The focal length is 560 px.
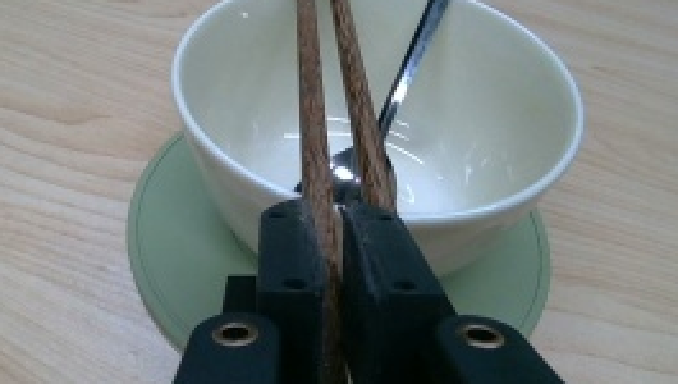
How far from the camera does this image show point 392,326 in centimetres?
7.7

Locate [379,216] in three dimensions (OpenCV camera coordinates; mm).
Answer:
(7, 5, 102)

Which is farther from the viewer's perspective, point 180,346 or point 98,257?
point 98,257

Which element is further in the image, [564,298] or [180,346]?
[564,298]

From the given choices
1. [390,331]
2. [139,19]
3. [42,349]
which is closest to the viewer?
[390,331]

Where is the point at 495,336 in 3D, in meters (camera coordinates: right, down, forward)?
(0.020, 0.019, 0.075)

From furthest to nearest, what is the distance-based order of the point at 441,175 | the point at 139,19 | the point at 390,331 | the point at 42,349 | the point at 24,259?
the point at 139,19, the point at 441,175, the point at 24,259, the point at 42,349, the point at 390,331

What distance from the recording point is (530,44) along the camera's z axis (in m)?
0.19

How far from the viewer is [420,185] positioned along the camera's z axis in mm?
225

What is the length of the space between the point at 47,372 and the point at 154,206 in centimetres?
7.2

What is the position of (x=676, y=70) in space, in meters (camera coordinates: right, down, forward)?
(0.182, -0.065, 0.327)

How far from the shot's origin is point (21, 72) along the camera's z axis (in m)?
0.27

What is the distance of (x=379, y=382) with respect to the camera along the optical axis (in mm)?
78

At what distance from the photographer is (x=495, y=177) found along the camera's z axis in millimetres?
203

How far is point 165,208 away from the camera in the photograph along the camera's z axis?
0.684ft

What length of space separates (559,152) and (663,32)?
0.25m

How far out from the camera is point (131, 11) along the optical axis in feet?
1.03

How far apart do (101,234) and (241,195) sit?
90 millimetres

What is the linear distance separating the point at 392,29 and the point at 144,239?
12.2 centimetres

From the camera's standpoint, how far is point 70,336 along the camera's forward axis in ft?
0.56

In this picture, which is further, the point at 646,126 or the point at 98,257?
the point at 646,126

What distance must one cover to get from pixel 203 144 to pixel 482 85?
11.4 cm

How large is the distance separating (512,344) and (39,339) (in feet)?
0.51
